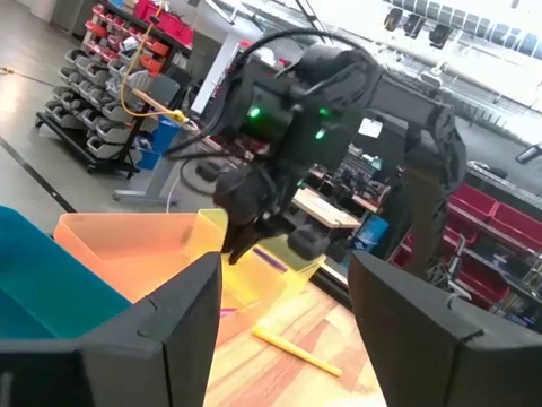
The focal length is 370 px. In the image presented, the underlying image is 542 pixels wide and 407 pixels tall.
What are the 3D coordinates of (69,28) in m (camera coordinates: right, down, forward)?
(-3.113, -2.694, 5.481)

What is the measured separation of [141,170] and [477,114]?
405.7 centimetres

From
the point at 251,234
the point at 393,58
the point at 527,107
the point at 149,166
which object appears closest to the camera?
the point at 251,234

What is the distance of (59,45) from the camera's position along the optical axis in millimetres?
5269

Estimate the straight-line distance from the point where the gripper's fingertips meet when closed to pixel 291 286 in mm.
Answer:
536

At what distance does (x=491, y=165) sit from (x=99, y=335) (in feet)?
17.383

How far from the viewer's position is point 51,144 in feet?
9.854

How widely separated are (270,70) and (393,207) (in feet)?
14.954

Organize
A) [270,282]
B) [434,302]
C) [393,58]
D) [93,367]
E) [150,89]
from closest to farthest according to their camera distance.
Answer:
1. [93,367]
2. [434,302]
3. [270,282]
4. [150,89]
5. [393,58]

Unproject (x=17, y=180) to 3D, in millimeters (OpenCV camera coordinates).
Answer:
(-1628, -149, 2259)

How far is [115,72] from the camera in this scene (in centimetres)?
284.1

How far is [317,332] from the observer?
58.0 centimetres

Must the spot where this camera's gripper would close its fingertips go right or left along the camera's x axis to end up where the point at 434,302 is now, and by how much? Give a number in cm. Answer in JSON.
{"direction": "right", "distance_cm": 2.7}

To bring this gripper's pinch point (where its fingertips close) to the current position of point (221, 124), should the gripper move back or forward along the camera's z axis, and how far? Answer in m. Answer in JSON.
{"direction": "forward", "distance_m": 0.244}

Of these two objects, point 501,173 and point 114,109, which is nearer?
point 114,109

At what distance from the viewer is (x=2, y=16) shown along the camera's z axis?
5.169 metres

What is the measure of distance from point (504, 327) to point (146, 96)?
2881 millimetres

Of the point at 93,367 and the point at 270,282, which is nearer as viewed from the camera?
the point at 93,367

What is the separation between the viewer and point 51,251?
1.022 ft

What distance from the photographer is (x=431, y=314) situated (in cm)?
6.8

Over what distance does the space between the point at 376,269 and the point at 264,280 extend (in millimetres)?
449

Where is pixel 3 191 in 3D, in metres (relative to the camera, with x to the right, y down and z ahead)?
(-1.577, -0.070, 2.071)

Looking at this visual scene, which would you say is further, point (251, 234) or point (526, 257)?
point (526, 257)

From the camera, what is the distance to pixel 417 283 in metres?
0.083

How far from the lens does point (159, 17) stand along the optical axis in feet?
8.769

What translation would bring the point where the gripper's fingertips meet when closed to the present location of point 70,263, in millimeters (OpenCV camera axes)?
(-179, 32, 197)

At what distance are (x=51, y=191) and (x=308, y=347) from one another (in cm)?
239.1
